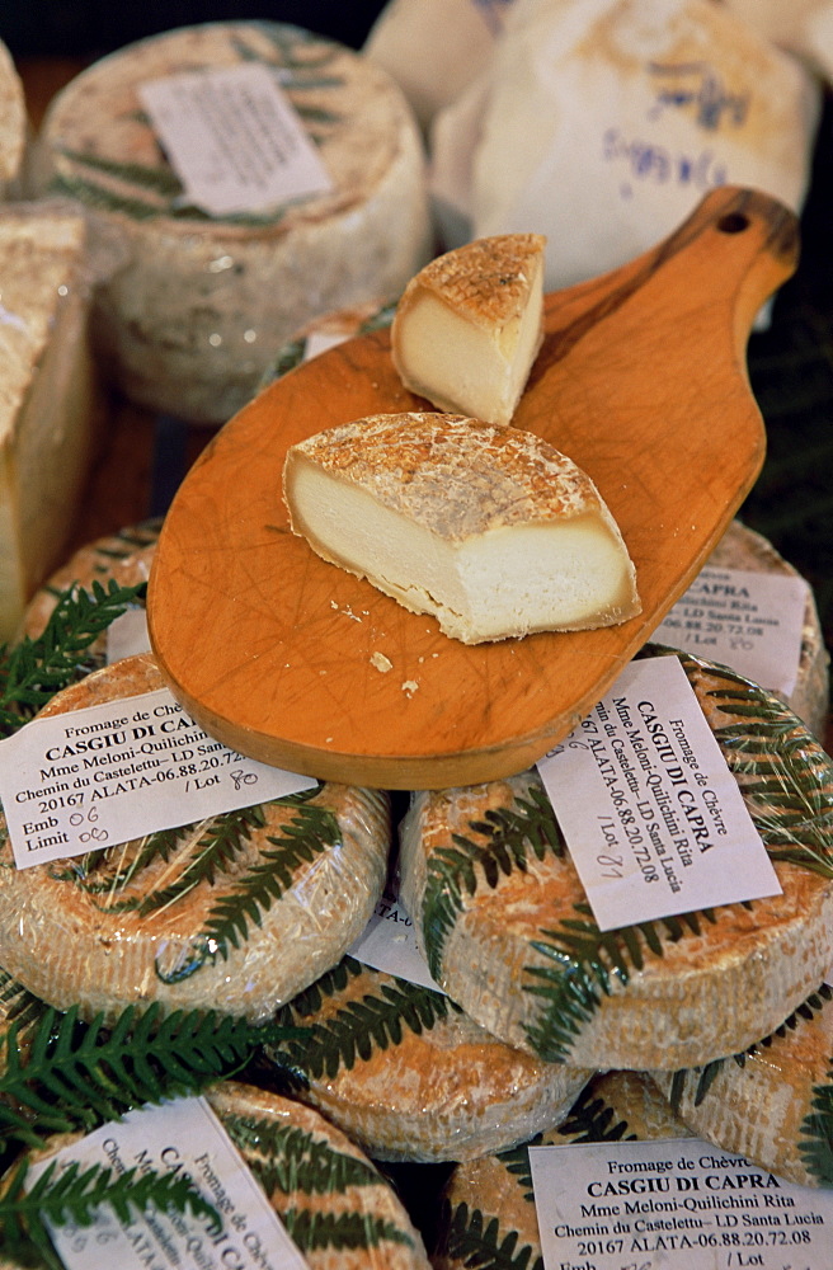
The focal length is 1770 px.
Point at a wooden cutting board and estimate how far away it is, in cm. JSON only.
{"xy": [393, 661], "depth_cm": 45.6}
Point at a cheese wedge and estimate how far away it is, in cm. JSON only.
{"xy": [464, 525], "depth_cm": 44.4}
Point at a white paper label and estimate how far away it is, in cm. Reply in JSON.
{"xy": [653, 804], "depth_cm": 45.2}
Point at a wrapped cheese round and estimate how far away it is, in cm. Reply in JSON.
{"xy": [234, 262], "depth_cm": 66.0}
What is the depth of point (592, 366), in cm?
53.6
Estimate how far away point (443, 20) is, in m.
0.799
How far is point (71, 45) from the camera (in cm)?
91.5
